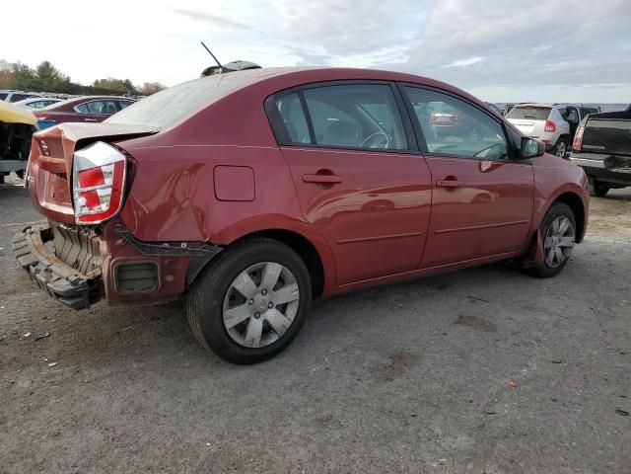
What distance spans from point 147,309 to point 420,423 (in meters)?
2.15

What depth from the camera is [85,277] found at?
263 cm

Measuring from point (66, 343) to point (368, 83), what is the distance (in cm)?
255

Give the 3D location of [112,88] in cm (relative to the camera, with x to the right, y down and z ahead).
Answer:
(-2317, -1697, 5934)

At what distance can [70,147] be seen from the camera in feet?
8.86

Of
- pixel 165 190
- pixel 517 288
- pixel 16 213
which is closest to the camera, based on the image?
pixel 165 190

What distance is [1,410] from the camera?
2496mm

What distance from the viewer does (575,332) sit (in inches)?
140

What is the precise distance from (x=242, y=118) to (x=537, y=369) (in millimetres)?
2219

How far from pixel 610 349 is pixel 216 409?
249 centimetres

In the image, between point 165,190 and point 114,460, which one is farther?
point 165,190

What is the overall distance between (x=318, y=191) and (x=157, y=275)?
103 centimetres

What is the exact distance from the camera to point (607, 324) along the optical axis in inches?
146

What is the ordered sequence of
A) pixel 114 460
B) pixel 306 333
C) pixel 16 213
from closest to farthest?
1. pixel 114 460
2. pixel 306 333
3. pixel 16 213

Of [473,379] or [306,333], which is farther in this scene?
[306,333]

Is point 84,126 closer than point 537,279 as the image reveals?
Yes

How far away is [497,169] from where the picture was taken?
4012 mm

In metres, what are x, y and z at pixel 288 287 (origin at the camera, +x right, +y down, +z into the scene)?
(-0.16, 0.30, 3.03)

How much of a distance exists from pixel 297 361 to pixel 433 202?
4.68ft

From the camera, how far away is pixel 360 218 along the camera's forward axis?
3.23 m

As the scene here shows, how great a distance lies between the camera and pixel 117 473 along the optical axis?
2.10 m

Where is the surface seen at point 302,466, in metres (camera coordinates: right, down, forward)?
(-0.06, 0.96, 2.17)

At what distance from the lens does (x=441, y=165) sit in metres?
3.63
